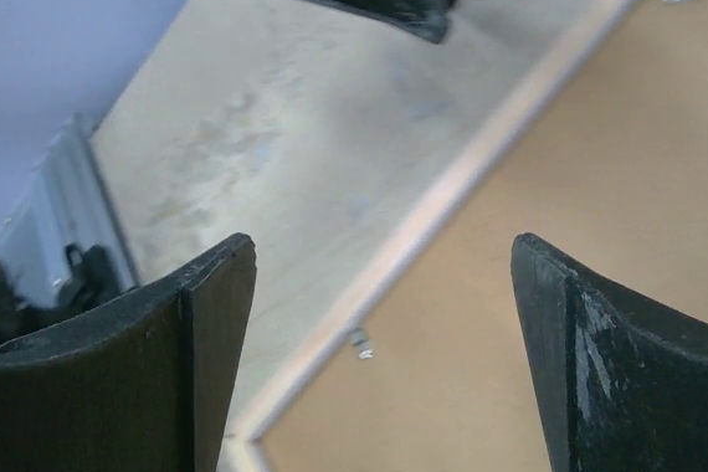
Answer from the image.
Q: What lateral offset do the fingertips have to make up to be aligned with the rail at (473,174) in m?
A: Right: 0.045 m.
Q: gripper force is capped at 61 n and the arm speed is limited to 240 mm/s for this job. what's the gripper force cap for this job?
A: 61 n
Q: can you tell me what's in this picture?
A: a blurry, tilted view past two dark gripper fingers of a flat tan surface with a pale raised edge, a grey, stained-looking area beyond it and some bluish-grey metal-looking parts at the left.
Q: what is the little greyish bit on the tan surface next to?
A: it's next to the pale strip that runs along the edge of the tan surface.
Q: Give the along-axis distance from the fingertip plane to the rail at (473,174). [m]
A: 0.096 m.
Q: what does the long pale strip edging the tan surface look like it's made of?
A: wood, by the look of it
